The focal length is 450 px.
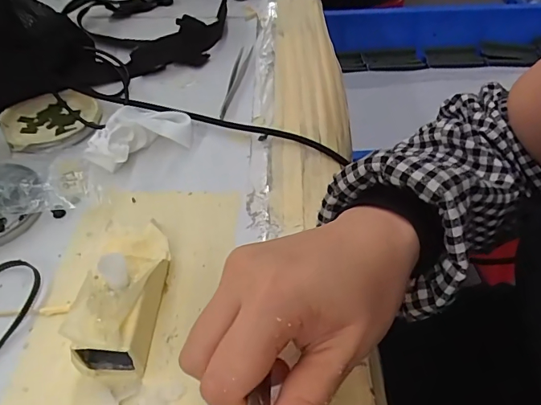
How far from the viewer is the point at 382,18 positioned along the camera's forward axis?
0.791 m

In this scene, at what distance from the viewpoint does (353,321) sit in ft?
0.622

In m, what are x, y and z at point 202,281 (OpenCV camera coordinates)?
(-0.043, 0.050, 0.287)

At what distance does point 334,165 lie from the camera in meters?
0.359

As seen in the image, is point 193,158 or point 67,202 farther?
point 193,158

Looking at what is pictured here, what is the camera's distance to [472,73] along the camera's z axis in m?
0.723

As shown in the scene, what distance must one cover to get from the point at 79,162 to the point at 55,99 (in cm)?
9.1

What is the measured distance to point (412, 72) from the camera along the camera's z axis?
2.447 ft

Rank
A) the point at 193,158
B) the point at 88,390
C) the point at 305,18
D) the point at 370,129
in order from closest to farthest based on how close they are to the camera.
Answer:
the point at 88,390 < the point at 193,158 < the point at 305,18 < the point at 370,129

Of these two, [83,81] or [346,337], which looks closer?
[346,337]

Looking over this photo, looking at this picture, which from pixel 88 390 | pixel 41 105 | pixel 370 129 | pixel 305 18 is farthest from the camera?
pixel 370 129

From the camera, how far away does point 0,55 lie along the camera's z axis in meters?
0.368

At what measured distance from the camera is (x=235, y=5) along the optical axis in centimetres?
53.9

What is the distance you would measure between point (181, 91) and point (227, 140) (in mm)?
92

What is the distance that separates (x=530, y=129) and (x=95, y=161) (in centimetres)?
31.5

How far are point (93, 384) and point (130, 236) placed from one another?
0.271 ft

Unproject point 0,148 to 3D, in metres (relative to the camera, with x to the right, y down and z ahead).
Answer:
(-0.210, -0.042, 0.356)

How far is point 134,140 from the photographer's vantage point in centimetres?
35.6

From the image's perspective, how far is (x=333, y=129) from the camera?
0.385 metres

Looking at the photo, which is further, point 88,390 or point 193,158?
point 193,158

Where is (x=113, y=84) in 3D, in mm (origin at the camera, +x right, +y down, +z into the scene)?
(-150, -113, 439)

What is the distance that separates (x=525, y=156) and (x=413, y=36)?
561 mm

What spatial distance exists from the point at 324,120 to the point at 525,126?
15.4cm
